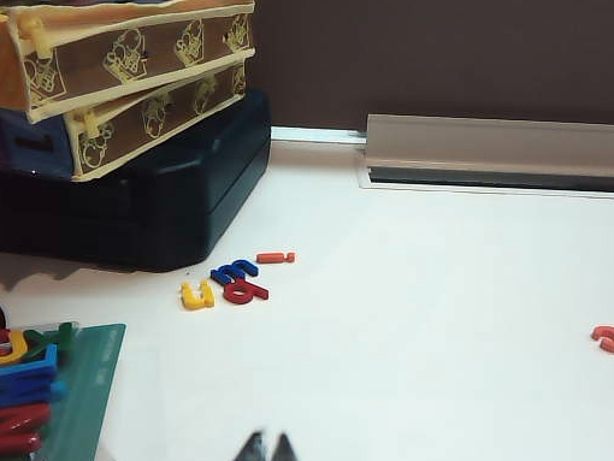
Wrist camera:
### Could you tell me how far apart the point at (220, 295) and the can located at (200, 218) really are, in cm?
I don't see the can anywhere in the frame.

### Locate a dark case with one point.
(154, 205)

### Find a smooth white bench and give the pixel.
(431, 344)

